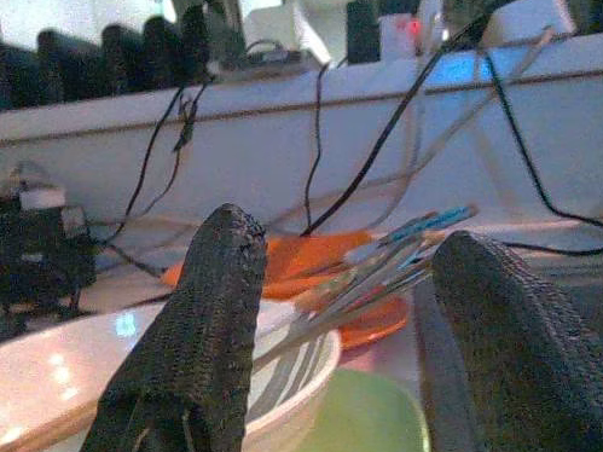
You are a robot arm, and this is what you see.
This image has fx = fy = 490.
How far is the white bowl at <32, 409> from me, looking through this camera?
~20.5 centimeters
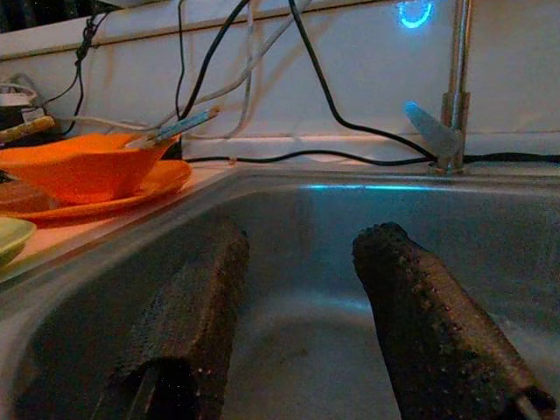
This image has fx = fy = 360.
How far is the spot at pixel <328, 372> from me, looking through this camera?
~35.1 centimeters
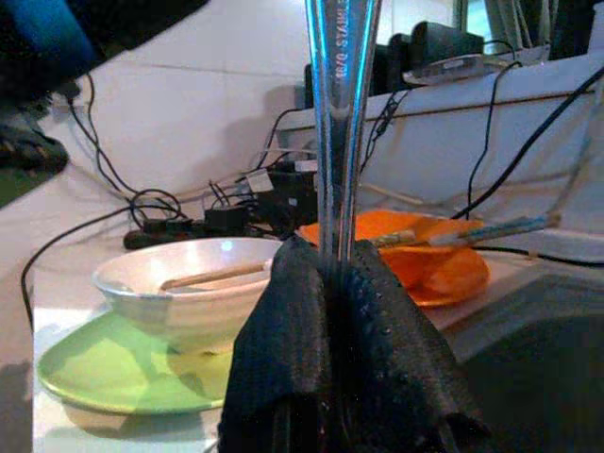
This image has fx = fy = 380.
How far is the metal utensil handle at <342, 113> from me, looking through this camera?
~7.9 centimeters
